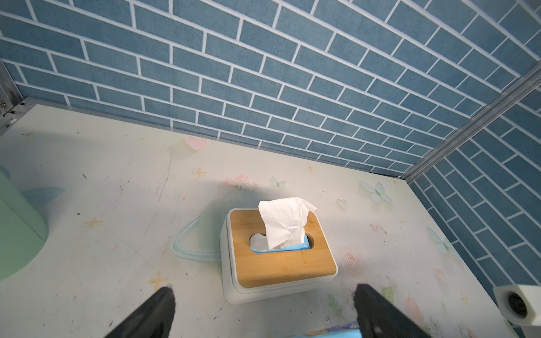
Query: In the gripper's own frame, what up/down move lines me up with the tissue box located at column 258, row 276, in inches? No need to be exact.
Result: down 5
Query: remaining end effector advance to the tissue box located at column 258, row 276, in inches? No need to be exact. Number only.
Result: 5
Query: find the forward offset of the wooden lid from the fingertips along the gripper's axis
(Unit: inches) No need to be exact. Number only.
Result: 5
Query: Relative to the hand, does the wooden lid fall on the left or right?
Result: right
